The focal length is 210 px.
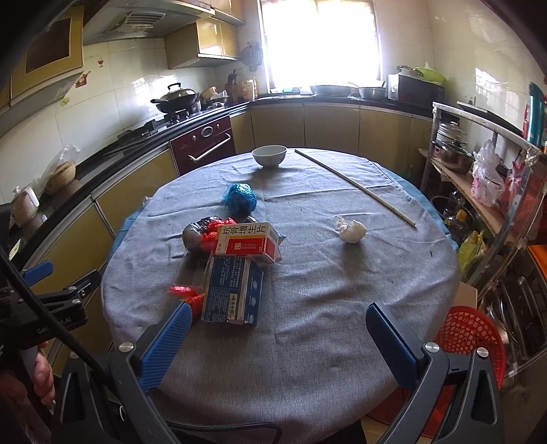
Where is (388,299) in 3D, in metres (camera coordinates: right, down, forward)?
(0.169, 0.088, 0.277)

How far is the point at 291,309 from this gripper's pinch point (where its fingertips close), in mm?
173

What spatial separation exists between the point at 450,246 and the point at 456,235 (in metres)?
0.56

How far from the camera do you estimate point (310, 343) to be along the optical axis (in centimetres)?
24.8

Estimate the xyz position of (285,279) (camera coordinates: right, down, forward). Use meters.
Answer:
(0.013, 0.061, 0.332)

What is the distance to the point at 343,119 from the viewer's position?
4.332ft

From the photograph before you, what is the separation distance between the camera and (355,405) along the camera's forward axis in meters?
0.18

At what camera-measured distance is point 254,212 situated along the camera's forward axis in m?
0.48

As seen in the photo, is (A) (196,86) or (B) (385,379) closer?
(B) (385,379)

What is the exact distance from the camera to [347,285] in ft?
1.01

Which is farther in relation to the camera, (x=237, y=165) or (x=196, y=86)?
(x=196, y=86)

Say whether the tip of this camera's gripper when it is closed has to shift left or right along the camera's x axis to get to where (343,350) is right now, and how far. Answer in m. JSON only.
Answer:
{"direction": "right", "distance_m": 0.084}

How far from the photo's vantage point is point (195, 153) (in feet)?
3.04

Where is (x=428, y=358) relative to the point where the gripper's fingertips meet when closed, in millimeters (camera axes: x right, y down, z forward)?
(58, 10, -73)

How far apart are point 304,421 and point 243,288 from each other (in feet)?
0.61

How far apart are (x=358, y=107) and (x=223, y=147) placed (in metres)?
1.01

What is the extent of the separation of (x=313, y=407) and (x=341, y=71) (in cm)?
237.3

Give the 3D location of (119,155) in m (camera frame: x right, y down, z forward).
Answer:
(-0.615, -0.334, 0.599)

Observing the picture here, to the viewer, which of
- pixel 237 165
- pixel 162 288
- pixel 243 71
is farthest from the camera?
pixel 243 71

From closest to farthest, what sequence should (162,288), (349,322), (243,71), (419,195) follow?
(349,322), (162,288), (419,195), (243,71)

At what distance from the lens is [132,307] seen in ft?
0.99

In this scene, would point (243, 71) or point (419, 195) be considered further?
point (243, 71)

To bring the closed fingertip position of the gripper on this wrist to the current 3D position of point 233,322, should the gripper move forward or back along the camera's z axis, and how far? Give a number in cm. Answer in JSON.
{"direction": "forward", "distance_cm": 12.4}

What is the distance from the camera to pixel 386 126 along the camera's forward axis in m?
1.24

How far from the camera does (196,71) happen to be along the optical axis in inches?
55.32

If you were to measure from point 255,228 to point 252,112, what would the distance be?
1559 millimetres

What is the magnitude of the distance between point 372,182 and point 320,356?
49.9 cm
